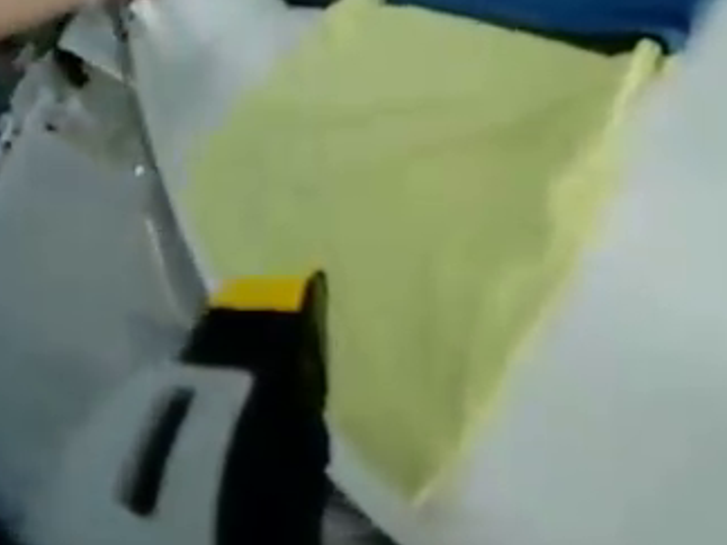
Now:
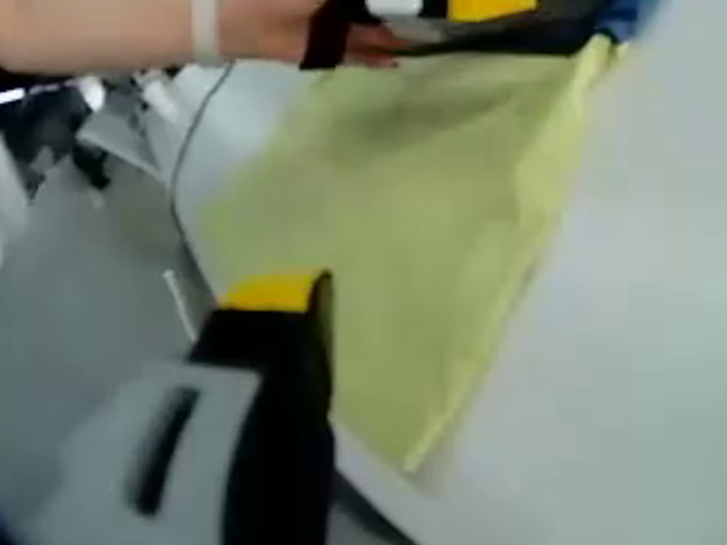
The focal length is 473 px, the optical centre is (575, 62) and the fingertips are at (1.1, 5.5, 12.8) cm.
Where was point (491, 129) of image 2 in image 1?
[522, 125]
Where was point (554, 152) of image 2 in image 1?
[591, 159]
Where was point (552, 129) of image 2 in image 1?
[590, 134]
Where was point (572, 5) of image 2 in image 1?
out of view
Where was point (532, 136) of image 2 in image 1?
[568, 138]
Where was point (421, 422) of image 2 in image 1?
[431, 446]
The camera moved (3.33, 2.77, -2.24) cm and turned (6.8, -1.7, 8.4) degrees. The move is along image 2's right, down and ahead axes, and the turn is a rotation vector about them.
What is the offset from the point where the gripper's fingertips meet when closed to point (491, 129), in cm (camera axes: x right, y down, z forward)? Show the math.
Match in image 1: (522, 125)
Lens distortion: small
Corrected for the turn = (522, 125) rotated by (-6.8, 1.7, -8.4) degrees = (549, 189)
Parallax in y = 189 - 129 = 60 px
Pixels from centre = 189 - 62 = 127 px
Depth = (focal length * move down - pixels from centre * move ahead) / parallax = (473 * 2.77 - 127 * (-2.24)) / 60 = (1310.21 - (-284.48)) / 60 = 1594.69 / 60 = 26.6 cm
Right of the camera = (x - centre x) * depth / focal length = (491 - 575) * 26.6 / 473 = -4.7 cm
Down from the camera = (y - centre y) * depth / focal length = (129 - 62) * 26.6 / 473 = 3.8 cm
Offset = (right, down, depth) - fingertips = (-4.7, 3.8, 26.6) - (1.1, 5.5, 12.8) = (-5.8, -1.7, 13.8) cm
Between the fingers? no
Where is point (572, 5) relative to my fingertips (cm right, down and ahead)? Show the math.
Match in image 1: out of view, so can't triangulate
Depth by eye ~ 34.3 cm
Right of the camera = (x - centre x) * depth / focal length = (572 - 575) * 34.3 / 473 = -0.2 cm
Down from the camera = (y - centre y) * depth / focal length = (5 - 62) * 34.3 / 473 = -4.1 cm
Offset = (right, down, depth) - fingertips = (-0.2, -4.1, 34.3) - (1.1, 5.5, 12.8) = (-1.3, -9.6, 21.5) cm
Between the fingers? no
